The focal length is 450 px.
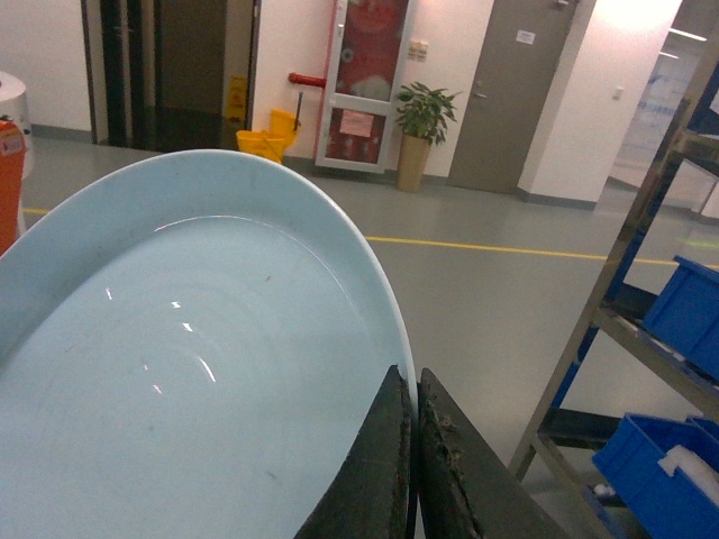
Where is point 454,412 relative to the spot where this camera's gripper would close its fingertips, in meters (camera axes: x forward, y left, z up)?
(-0.020, -0.007, -0.001)

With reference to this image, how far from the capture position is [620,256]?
3.415ft

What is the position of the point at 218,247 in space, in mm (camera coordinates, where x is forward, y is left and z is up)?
(149, 48, 10)

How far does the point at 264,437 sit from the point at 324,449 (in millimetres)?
17

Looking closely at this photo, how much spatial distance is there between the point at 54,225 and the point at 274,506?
0.408 ft

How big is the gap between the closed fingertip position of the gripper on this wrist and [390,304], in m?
0.017

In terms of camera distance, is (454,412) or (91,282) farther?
(91,282)

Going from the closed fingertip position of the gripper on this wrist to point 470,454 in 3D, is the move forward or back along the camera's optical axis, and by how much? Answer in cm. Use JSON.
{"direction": "back", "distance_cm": 2.8}

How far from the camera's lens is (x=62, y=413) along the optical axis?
14.4cm

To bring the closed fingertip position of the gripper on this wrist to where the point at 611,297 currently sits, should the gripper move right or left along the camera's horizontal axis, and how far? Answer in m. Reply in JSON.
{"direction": "right", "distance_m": 0.589}

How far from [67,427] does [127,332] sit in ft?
0.110

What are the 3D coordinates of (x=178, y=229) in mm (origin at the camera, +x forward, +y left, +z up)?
(157, 65, 17)

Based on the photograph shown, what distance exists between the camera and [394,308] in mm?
102

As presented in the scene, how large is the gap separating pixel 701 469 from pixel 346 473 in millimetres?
1271

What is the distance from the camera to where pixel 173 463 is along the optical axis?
0.124 metres

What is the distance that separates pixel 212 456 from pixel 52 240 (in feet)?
0.331

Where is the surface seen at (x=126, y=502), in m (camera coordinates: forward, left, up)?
(0.125, 0.066, -0.062)

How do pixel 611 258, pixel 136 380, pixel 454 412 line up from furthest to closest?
pixel 611 258 → pixel 136 380 → pixel 454 412

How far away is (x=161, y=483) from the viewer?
0.405ft

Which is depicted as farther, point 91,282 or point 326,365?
point 91,282

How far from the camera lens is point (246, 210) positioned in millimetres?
148

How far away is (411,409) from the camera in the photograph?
85 mm

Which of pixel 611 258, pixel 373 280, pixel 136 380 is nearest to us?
pixel 373 280

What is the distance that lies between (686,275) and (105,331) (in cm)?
113.7

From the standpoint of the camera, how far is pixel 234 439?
0.121 meters

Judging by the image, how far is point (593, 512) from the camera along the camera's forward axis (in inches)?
42.18

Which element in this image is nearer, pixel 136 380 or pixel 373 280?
pixel 373 280
